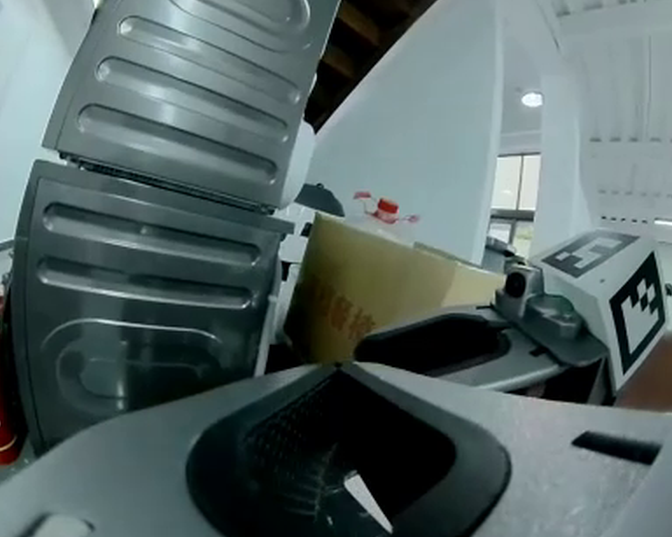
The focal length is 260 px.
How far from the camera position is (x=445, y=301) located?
515 mm

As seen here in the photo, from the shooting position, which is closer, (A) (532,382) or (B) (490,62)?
(A) (532,382)

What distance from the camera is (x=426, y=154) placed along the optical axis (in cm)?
122.2

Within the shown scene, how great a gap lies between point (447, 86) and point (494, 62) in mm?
276

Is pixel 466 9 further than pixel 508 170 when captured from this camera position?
No

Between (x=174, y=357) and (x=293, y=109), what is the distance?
0.58 m

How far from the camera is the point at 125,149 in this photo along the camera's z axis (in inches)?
14.10

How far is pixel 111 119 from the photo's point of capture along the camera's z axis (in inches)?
12.97

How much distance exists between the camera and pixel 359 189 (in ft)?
5.30

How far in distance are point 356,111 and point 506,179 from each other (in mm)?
4674

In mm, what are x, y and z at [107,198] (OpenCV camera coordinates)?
(-392, -109, 362)

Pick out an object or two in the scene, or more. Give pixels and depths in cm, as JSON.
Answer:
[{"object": "cardboard box", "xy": [370, 292], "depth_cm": 66.2}]

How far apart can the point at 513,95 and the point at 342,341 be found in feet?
13.11

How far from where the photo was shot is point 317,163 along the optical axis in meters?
2.06

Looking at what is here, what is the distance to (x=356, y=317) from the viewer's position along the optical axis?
0.69 metres

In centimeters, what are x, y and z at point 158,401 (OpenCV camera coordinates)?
(-37.3, 28.9, 48.0)

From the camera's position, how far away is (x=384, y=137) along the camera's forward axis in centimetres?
147.7

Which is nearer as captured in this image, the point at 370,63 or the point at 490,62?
the point at 490,62
